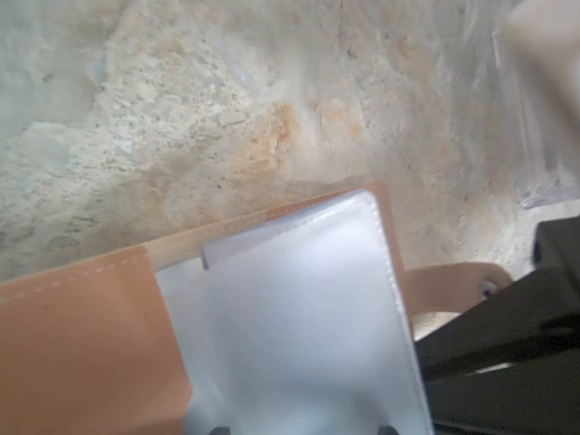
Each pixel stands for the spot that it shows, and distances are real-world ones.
straight-line distance the spot at pixel (209, 215) to the spot at pixel (357, 116): 7.5 cm
straight-line distance the spot at pixel (529, 227) to the spot at pixel (174, 145): 22.6 cm
straight-line distance the spot at pixel (24, 34) to the spot at pixel (491, 172): 21.3 cm
camera depth of the spot at pixel (24, 34): 8.7 cm
